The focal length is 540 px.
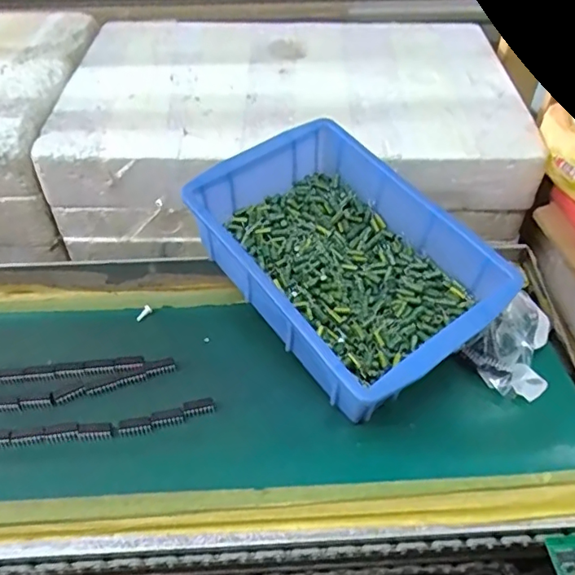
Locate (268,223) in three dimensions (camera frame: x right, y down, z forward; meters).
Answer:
(-0.014, -0.048, 0.401)

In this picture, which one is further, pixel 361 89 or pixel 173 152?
pixel 361 89

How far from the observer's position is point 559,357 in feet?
1.203

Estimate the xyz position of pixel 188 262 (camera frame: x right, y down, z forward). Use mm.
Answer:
(-76, -19, 417)

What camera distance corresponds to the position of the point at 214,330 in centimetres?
39.6

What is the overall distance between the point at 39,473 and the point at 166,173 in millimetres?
267

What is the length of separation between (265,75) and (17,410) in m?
0.409

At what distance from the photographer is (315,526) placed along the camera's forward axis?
0.288m

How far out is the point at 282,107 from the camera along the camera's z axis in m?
0.529

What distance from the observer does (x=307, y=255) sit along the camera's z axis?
378 millimetres

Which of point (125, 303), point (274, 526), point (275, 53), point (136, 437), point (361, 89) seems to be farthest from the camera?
point (275, 53)

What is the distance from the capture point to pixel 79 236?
53.6cm

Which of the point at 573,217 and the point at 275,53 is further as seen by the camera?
the point at 275,53

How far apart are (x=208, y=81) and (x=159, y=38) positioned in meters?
0.144

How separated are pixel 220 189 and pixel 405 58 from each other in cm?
33.2

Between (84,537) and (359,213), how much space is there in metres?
0.277

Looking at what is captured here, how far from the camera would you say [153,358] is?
36.9 cm

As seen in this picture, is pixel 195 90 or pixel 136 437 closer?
pixel 136 437

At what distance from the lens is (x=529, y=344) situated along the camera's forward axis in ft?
1.187

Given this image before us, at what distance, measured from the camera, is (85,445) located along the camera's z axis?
0.324m

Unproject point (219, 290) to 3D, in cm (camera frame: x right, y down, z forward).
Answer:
(-5.3, 0.2, 42.3)

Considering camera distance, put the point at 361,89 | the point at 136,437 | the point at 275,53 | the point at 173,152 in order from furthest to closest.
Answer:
the point at 275,53, the point at 361,89, the point at 173,152, the point at 136,437

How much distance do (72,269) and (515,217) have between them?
0.401 m
